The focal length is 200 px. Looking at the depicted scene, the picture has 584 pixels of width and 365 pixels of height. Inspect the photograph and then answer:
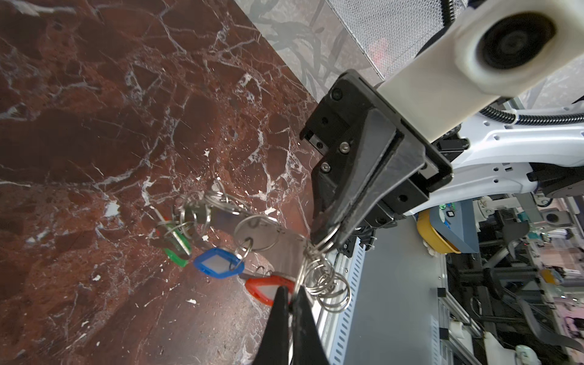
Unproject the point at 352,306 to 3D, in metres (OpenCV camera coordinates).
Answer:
(0.136, 0.261, 0.457)

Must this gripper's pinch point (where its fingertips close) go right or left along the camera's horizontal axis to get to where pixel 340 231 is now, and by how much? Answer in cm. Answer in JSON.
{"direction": "right", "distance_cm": 2.4}

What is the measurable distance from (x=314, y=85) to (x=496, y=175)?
0.525 m

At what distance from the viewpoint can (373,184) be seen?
109 mm

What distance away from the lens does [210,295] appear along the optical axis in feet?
1.000

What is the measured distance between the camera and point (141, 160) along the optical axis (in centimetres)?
31.0

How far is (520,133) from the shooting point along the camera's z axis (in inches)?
9.49

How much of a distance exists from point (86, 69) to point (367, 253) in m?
0.660

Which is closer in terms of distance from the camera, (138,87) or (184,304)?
(184,304)

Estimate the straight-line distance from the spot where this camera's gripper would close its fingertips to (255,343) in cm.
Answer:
29.8

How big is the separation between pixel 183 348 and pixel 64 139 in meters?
0.298

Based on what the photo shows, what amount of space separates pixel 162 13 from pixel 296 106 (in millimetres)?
346

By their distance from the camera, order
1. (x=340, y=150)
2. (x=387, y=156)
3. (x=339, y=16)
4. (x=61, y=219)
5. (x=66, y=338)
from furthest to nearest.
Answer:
(x=339, y=16), (x=61, y=219), (x=66, y=338), (x=340, y=150), (x=387, y=156)

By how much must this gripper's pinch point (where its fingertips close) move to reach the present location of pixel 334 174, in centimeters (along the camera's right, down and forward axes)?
(3.2, -5.5, 5.3)

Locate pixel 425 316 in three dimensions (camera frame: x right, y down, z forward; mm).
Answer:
(405, 380, 617)

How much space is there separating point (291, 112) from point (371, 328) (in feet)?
1.755

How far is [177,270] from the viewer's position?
29.1 cm

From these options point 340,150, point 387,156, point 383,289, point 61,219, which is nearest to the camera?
point 387,156

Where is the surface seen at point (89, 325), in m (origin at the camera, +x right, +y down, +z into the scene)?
(-0.223, 0.149, 0.227)

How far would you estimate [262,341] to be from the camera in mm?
64

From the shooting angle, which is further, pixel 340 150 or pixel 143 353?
pixel 143 353

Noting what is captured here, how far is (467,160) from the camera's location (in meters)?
0.252

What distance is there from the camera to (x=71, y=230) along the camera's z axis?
242mm

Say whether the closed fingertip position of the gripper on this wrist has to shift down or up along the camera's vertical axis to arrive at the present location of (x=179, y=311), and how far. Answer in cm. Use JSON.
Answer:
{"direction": "down", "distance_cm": 11.3}

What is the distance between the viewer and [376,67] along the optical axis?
49.7cm

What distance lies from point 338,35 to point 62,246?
0.706 meters

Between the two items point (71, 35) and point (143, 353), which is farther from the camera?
point (71, 35)
